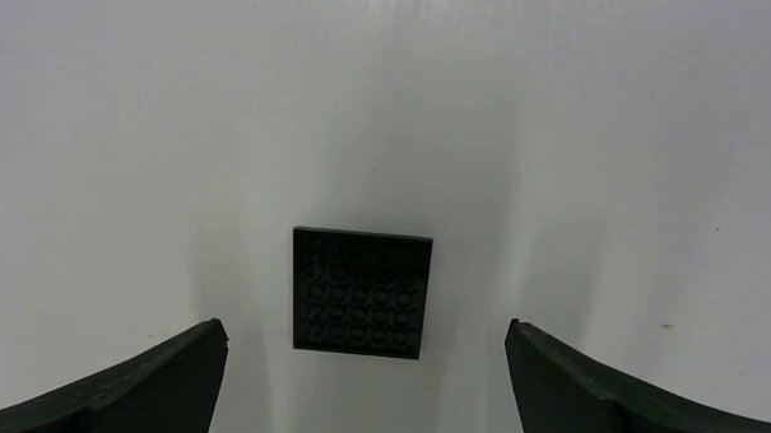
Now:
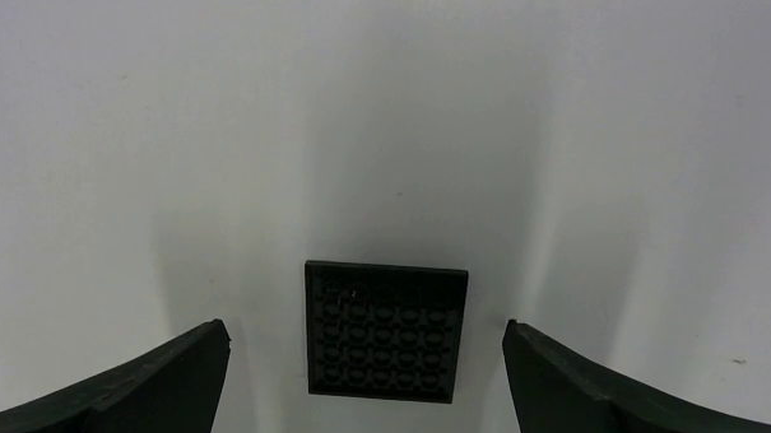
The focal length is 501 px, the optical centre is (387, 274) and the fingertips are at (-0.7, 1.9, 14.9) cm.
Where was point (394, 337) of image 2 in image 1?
[369, 297]
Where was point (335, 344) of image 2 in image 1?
[318, 303]
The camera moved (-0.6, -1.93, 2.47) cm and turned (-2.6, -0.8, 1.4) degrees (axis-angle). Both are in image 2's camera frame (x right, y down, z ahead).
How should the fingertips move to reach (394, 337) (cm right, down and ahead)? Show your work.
Same point in image 1: (369, 297)
Lens distortion: small
Without the rotation = (369, 297) rotated by (2.6, 0.8, -1.4) degrees = (376, 275)
Disparity in y = 275 − 337 = -62 px
Pixels from centre = 275 − 274 = 1 px
Depth = (focal length × move down − pixels from centre × move ahead) ÷ disparity = (501 × (-1.93) − 1 × 2.47) ÷ (-62) = (-966.93 − 2.47) ÷ (-62) = -969.4 ÷ (-62) = 15.6 cm
Right of the camera = (x − centre x) × depth ÷ focal length = (394 − 387) × 15.6 ÷ 501 = 0.2 cm
Down from the camera = (y − centre y) × depth ÷ focal length = (337 − 274) × 15.6 ÷ 501 = 2.0 cm
From the fingertips = (right, down, depth) − fingertips = (0.2, 2.0, 15.6) − (-0.7, 1.9, 14.9) = (0.9, 0.1, 0.7) cm
If I closed now, would that point be between the fingertips? yes
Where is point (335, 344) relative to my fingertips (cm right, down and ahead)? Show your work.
Same point in image 1: (318, 303)
Lens distortion: small
Without the rotation = (318, 303) rotated by (2.6, 0.8, -1.4) degrees = (326, 282)
Disparity in y = 282 − 344 = -62 px
Pixels from centre = 282 − 274 = 8 px
Depth = (focal length × move down − pixels from centre × move ahead) ÷ disparity = (501 × (-1.93) − 8 × 2.47) ÷ (-62) = (-966.93 − 19.76) ÷ (-62) = -986.69 ÷ (-62) = 15.9 cm
Right of the camera = (x − centre x) × depth ÷ focal length = (335 − 387) × 15.9 ÷ 501 = -1.7 cm
Down from the camera = (y − centre y) × depth ÷ focal length = (344 − 274) × 15.9 ÷ 501 = 2.2 cm
From the fingertips = (right, down, depth) − fingertips = (-1.7, 2.2, 15.9) − (-0.7, 1.9, 14.9) = (-1.0, 0.3, 1.0) cm
If I closed now, would that point be between the fingertips? yes
